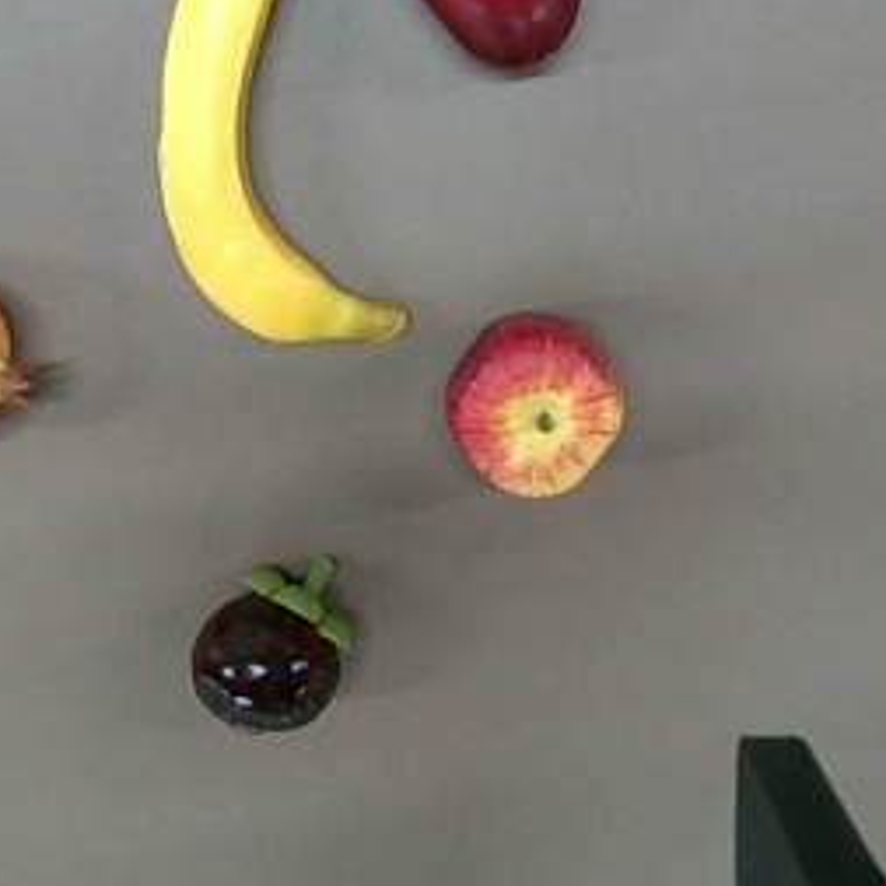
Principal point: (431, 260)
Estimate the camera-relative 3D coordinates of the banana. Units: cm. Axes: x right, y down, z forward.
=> (-6.5, 1.1, 53.8)
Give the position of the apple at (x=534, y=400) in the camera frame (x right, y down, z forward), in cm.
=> (3.9, 5.3, 51.4)
